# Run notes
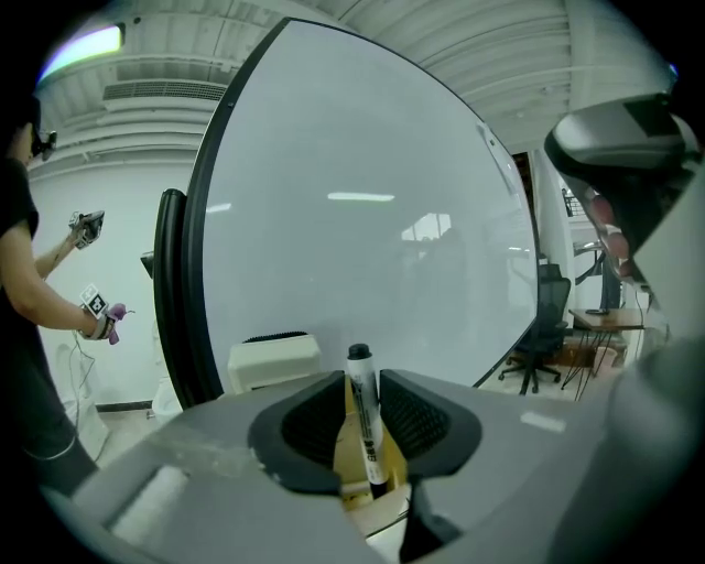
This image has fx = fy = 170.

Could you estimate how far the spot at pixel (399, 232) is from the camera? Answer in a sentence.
The image puts the spot at pixel (399, 232) at a depth of 18.2 centimeters.
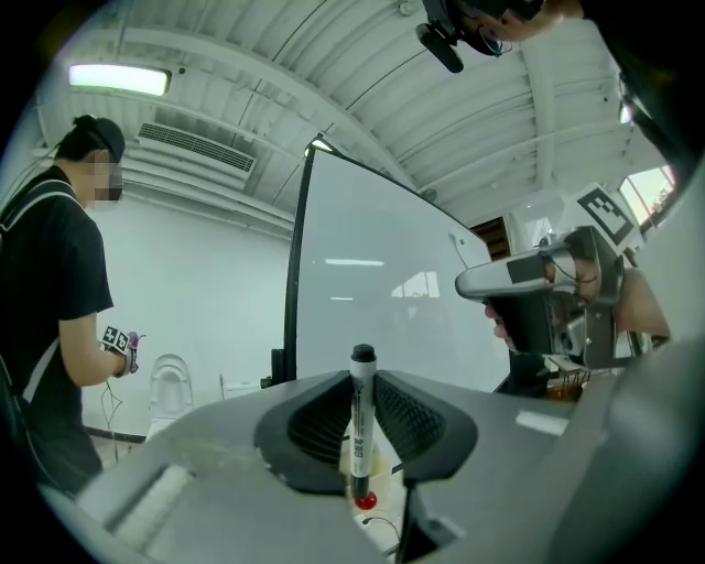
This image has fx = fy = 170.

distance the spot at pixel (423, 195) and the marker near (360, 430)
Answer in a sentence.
The spot at pixel (423, 195) and the marker near (360, 430) are 187.4 centimeters apart.
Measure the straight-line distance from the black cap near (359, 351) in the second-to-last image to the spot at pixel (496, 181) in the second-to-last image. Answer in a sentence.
Taking depth into account, the black cap near (359, 351) in the second-to-last image and the spot at pixel (496, 181) in the second-to-last image are 55.8 centimeters apart.
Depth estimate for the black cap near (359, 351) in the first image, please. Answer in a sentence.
The distance between the lens and the black cap near (359, 351) in the first image is 10.1 centimeters.
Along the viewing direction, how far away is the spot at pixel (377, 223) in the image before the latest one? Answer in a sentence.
The spot at pixel (377, 223) in the image before the latest one appears at a camera distance of 16.9 centimeters.
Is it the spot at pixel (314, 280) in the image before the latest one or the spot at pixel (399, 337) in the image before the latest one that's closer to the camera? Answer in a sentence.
Of the spot at pixel (314, 280) in the image before the latest one and the spot at pixel (399, 337) in the image before the latest one, the one in front from the camera's view is the spot at pixel (314, 280) in the image before the latest one.
